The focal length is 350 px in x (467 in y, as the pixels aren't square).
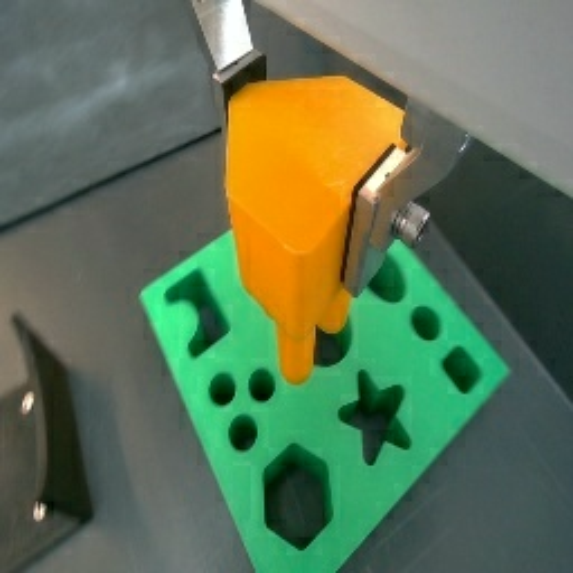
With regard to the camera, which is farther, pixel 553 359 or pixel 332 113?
pixel 553 359

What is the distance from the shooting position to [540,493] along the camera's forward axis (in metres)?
0.294

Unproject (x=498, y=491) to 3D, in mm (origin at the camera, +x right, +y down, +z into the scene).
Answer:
(186, 131, 295)

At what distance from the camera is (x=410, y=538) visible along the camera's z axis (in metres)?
0.280

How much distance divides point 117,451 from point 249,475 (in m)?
0.135

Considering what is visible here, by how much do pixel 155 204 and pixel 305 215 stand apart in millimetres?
366

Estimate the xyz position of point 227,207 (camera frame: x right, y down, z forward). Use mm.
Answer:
(-65, -73, 430)

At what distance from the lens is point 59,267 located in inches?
15.40

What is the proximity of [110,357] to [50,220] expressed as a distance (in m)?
0.173

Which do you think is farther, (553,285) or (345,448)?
(553,285)

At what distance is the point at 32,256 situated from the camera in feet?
1.303

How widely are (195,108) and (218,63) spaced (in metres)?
0.365

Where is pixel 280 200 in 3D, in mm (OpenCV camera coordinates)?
(0, -21, 112)

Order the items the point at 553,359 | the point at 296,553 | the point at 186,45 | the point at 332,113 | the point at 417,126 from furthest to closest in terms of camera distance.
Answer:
the point at 186,45
the point at 553,359
the point at 296,553
the point at 332,113
the point at 417,126

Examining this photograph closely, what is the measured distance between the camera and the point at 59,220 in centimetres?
42.0

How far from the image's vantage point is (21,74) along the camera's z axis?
1.283 ft

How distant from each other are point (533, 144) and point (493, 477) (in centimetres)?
31.2

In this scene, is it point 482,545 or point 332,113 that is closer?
point 332,113

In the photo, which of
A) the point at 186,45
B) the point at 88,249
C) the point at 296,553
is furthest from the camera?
the point at 186,45

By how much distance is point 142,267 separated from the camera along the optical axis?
392 millimetres

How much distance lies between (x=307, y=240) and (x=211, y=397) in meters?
0.206

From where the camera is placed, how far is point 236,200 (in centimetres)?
11.4

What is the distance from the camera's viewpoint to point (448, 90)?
0.218ft
